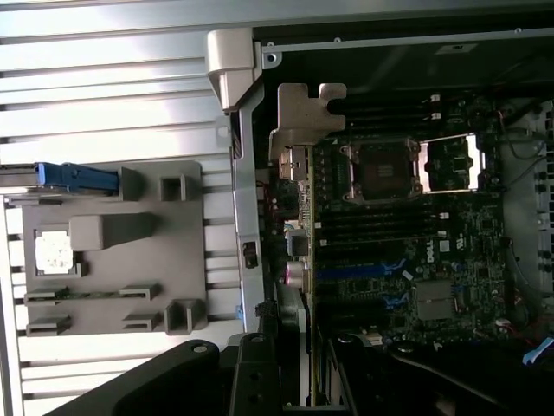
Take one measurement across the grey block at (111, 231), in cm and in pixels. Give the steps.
Actual size ≈ 2.7 cm
Edges: (111, 214), (112, 246)
Size in the image = √((112 − 111)² + (246 − 214)²) = 32 px
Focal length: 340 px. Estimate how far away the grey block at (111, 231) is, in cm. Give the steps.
Distance from the camera = focal length × actual size ÷ size in the image = 340 × 2.7 ÷ 32 = 28.7 cm
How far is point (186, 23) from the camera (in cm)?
41.4
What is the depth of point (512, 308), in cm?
41.2
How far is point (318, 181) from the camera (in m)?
0.402
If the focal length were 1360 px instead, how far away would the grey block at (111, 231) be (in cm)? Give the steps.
Distance from the camera = focal length × actual size ÷ size in the image = 1360 × 2.7 ÷ 32 = 114.8 cm
